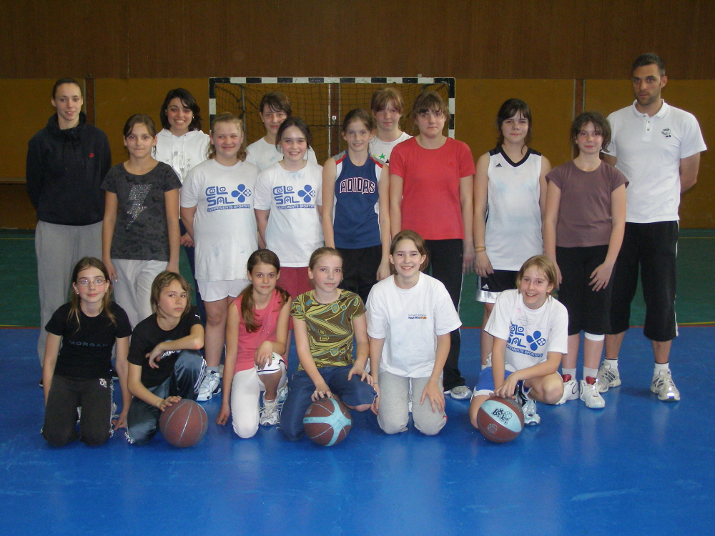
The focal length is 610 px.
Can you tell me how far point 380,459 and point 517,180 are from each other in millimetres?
2032

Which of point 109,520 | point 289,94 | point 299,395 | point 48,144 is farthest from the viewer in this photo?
point 289,94

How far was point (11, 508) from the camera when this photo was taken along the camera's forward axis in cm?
264

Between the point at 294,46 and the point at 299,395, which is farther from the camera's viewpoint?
the point at 294,46

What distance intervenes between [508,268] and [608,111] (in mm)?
9607

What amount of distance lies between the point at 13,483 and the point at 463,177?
121 inches

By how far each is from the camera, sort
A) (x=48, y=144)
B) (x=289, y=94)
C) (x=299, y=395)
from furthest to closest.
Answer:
(x=289, y=94)
(x=48, y=144)
(x=299, y=395)

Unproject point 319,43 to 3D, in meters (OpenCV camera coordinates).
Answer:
(-0.76, -4.46, 12.11)

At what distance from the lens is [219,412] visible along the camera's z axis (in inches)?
145

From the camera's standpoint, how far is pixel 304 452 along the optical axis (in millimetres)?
3248

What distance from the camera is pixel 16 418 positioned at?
12.0 feet

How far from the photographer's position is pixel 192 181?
162 inches

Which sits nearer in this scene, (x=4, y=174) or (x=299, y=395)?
(x=299, y=395)

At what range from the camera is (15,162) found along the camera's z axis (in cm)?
1198

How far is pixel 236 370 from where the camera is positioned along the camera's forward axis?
3789 millimetres

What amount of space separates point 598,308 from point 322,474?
6.93 feet

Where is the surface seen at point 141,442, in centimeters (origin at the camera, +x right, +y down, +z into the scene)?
(-118, 96, 333)

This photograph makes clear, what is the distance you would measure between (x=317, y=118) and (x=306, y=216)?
8.28m

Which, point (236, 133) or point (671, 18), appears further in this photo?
point (671, 18)

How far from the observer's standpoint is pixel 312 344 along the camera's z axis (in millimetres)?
3719

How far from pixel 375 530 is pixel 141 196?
2663 millimetres

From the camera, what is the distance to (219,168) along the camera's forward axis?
4.15 m

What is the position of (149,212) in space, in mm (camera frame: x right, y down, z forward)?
(-1380, -368, 4047)
